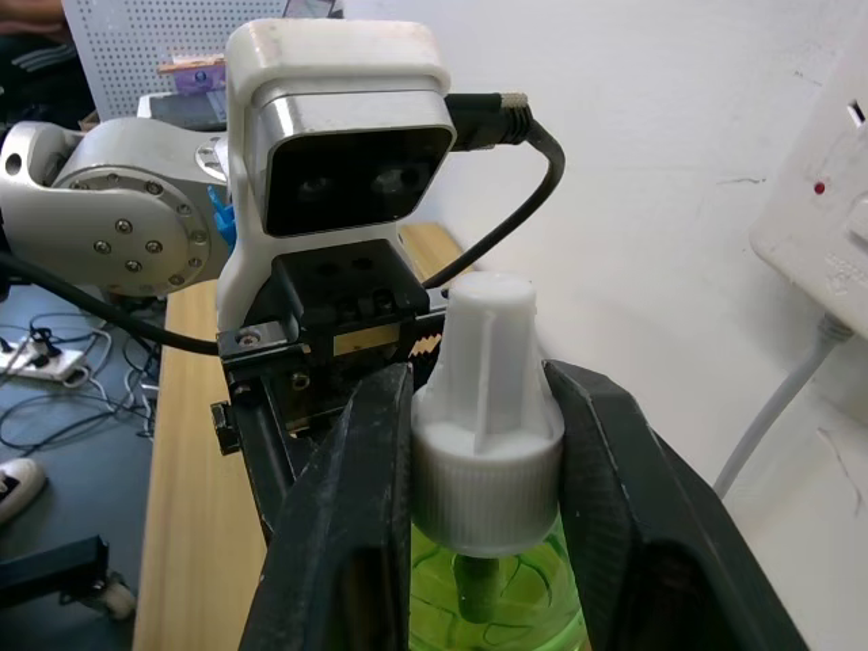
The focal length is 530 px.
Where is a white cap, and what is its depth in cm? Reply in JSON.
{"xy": [486, 440], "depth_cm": 8.0}
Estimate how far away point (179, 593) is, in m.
0.265
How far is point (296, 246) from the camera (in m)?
0.146
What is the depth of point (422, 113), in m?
0.110
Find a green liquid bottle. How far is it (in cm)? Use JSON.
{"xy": [471, 600], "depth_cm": 9.7}
